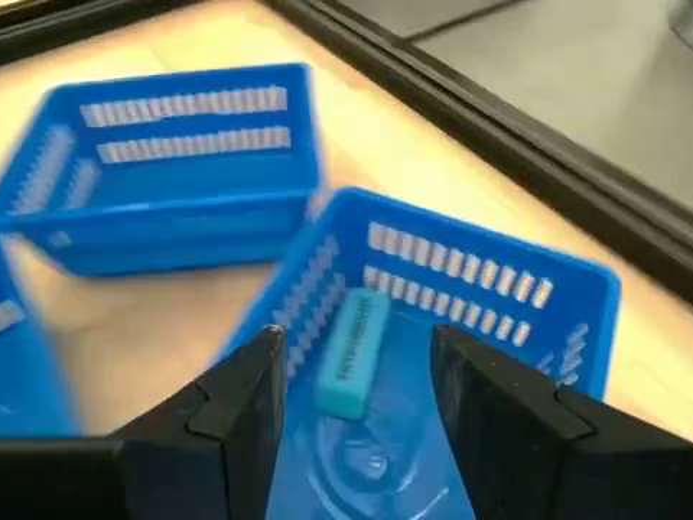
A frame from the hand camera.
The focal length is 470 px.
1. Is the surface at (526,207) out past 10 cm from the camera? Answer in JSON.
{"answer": true}
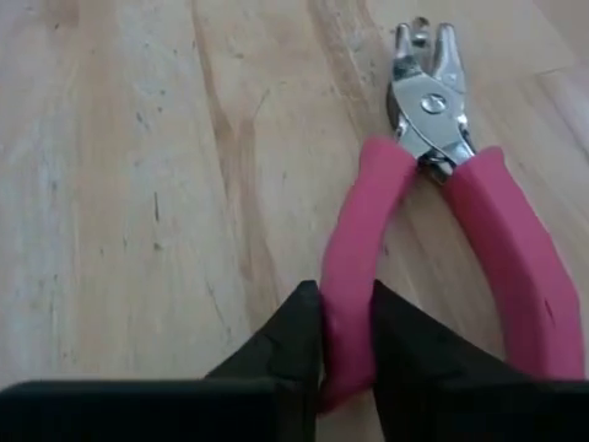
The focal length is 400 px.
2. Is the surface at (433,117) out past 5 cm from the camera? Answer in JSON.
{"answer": true}
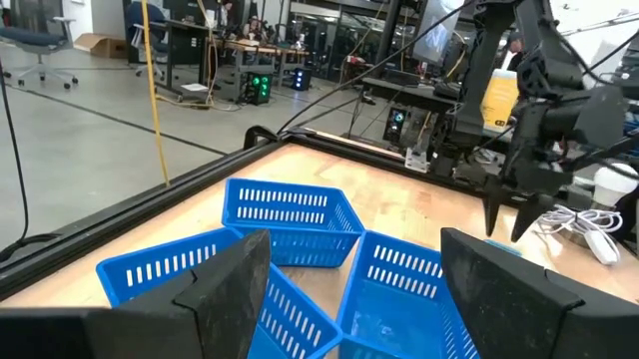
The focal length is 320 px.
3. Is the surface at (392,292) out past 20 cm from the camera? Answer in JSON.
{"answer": true}
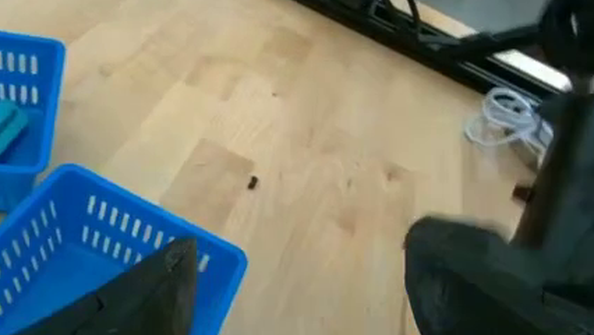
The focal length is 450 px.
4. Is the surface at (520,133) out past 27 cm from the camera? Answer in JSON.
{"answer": true}
